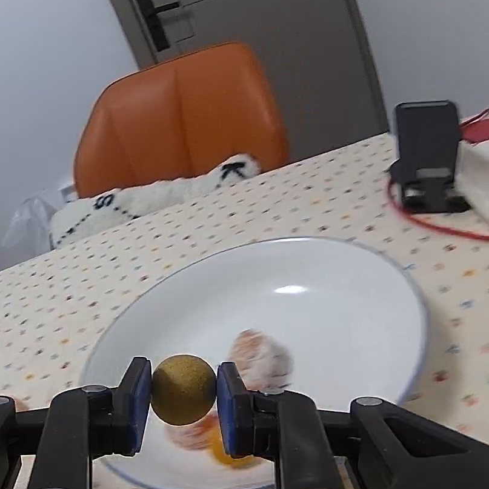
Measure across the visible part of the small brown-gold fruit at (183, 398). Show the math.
Real size ~ 2.1 cm
Edge pixels: (183, 354), (183, 425)
Apparent size = 425 - 354 = 71 px
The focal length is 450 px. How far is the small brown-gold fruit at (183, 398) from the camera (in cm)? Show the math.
Distance = focal length * real size / apparent size = 450 * 2.1 / 71 = 13.3 cm
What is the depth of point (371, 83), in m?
1.61
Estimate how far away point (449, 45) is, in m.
0.97
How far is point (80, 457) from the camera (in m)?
0.07
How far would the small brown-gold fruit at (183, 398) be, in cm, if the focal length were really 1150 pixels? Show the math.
Distance = focal length * real size / apparent size = 1150 * 2.1 / 71 = 34.0 cm
